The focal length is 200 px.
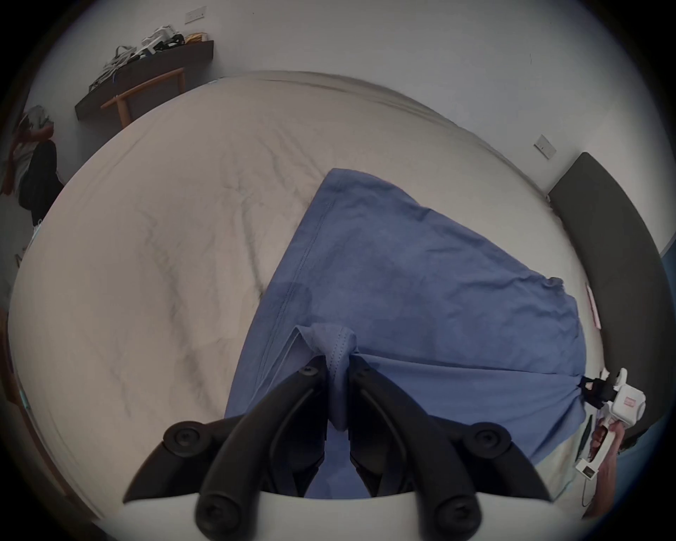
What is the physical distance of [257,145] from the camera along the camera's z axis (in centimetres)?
24.1

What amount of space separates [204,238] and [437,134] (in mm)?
667

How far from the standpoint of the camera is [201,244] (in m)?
0.152

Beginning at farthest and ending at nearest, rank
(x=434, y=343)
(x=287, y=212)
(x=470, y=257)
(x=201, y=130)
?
(x=201, y=130), (x=470, y=257), (x=287, y=212), (x=434, y=343)

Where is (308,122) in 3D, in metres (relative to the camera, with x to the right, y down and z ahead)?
(-0.056, -0.284, 0.310)

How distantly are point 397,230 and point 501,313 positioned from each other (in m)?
0.167

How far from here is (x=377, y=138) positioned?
12.99 inches

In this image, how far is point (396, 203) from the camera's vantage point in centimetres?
23.1

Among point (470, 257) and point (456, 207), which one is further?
point (456, 207)

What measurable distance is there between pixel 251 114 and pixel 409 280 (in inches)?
16.70

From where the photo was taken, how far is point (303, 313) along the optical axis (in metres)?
0.145

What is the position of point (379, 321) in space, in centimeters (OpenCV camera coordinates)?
(3.4, 4.2, 16.0)

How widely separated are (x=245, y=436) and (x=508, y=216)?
52.4 centimetres

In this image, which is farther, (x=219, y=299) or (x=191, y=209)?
(x=191, y=209)

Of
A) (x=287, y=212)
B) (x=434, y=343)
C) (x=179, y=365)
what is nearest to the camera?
(x=179, y=365)

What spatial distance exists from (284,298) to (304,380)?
7.6cm

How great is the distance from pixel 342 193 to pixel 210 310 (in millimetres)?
179

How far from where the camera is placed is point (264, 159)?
226mm

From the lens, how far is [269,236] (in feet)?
0.562

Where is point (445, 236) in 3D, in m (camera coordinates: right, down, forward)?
(0.135, -0.044, 0.226)

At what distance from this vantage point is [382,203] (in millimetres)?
225

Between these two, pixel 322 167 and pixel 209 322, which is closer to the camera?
pixel 209 322

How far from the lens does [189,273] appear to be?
138 mm
